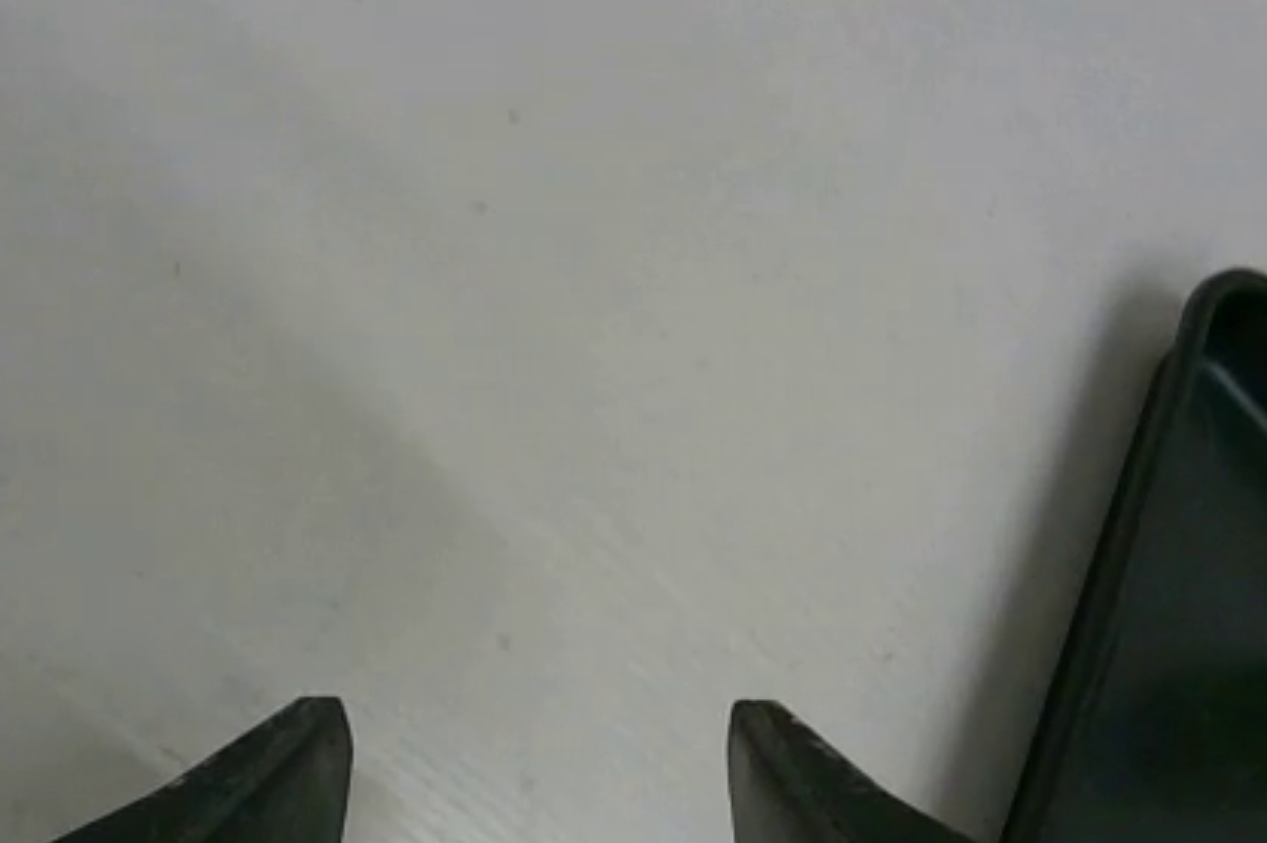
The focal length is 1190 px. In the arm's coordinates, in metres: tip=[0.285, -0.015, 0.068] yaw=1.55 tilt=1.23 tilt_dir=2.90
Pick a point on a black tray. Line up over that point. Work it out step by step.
Black tray: pixel (1235, 789)
Spot straight below the gripper: (356, 779)
Gap right in the picture ≈ 0.246 m
Gap up in the picture ≈ 0.013 m
Picture right, in the arm's axes = (cos(yaw), sin(yaw)) = (cos(1.55), sin(1.55)) = (0.021, 1.000)
Picture up, in the arm's axes = (-sin(yaw), cos(yaw)) = (-1.000, 0.021)
Move = gap right × picture right + gap up × picture up = 0.246 × (0.021, 1.000) + 0.013 × (-1.000, 0.021) = (-0.008, 0.246) m
Goal = tip + move = (0.285, -0.015) + (-0.008, 0.246) = (0.277, 0.231) m
Distance to move = √((-0.008)² + 0.246²) = 0.246 m
Lined up already (within 0.02 m)? 0.246 ≥ 0.02, so no
